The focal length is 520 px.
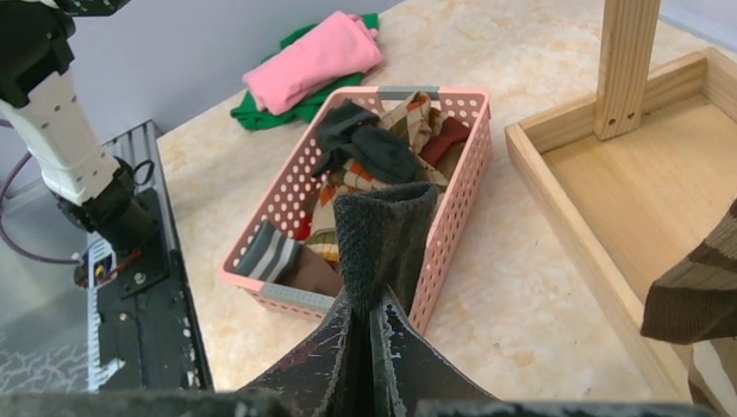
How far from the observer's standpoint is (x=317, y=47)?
0.779 m

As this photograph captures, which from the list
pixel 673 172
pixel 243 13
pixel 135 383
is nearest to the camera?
pixel 673 172

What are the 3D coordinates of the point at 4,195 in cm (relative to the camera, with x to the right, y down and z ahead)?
(-64.2, -2.2, 91.8)

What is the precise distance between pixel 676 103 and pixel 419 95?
287 millimetres

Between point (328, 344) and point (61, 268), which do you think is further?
point (61, 268)

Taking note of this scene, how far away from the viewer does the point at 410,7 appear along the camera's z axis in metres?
0.911

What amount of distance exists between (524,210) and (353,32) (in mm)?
410

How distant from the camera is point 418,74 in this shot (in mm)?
773

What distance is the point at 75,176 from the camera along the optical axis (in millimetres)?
567

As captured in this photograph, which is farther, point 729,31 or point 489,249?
point 729,31

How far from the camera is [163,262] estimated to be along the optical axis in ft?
2.215

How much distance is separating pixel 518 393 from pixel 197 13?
2.535ft

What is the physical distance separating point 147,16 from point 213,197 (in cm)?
33.9

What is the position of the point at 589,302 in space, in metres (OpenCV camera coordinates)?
(0.202, 0.085, 0.460)

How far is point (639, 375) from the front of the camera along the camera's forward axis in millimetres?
404

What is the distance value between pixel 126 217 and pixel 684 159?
65.8 cm

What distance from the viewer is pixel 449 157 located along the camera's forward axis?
0.575 m

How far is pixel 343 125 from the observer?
569 millimetres

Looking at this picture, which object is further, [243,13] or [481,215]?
[243,13]

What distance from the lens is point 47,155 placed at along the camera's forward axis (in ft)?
1.727

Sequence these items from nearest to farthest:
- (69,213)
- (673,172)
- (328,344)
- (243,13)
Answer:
(328,344), (673,172), (69,213), (243,13)

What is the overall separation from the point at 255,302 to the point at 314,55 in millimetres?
381

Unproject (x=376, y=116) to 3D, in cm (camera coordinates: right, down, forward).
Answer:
(1.0, -10.0, 56.7)
